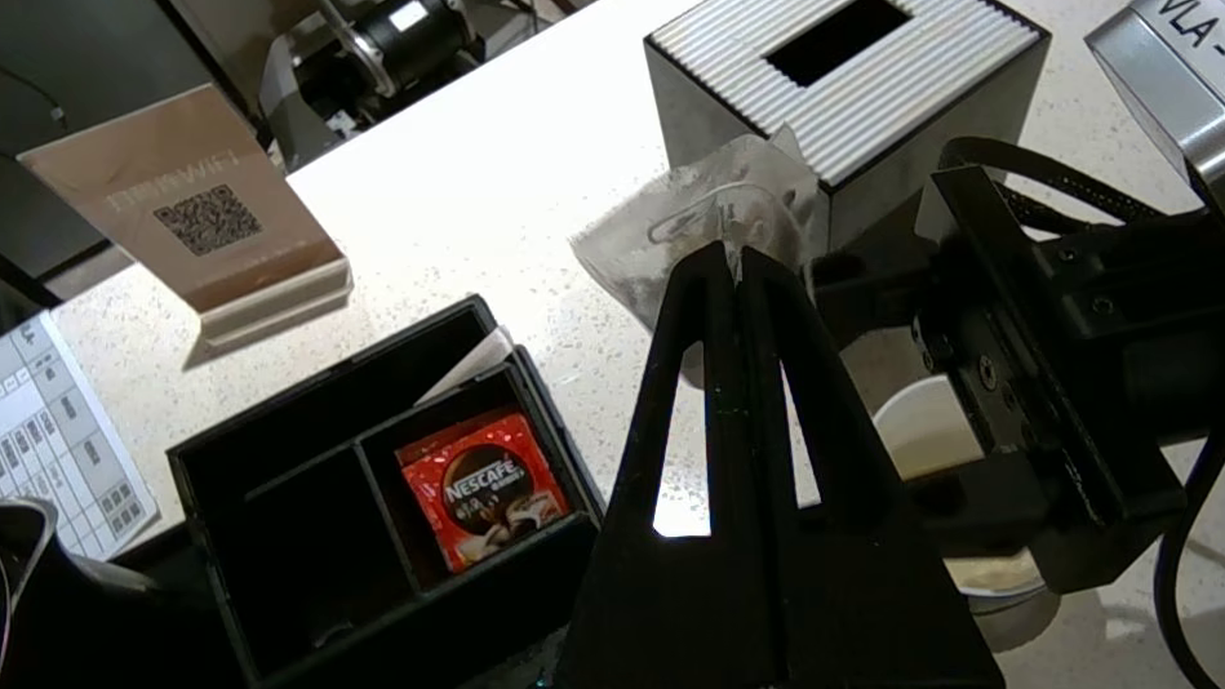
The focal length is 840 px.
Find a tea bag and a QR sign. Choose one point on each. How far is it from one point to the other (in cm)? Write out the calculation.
Tea bag: at (697, 216), depth ≈ 14.0 cm
QR sign: at (209, 219), depth ≈ 48.4 cm
Gap in the image plane ≈ 27.1 cm
Depth gap = 48.4 − 14.0 = 34.4 cm
Straight-line distance = √(gap in the image plane² + depth gap²) = √(27.1² + 34.4²) = 43.8 cm
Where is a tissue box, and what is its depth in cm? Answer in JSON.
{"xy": [848, 38], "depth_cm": 40.6}
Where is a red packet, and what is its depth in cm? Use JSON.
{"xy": [485, 490], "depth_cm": 40.7}
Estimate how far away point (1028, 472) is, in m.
0.181
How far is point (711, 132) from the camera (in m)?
0.398
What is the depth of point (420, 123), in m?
0.604
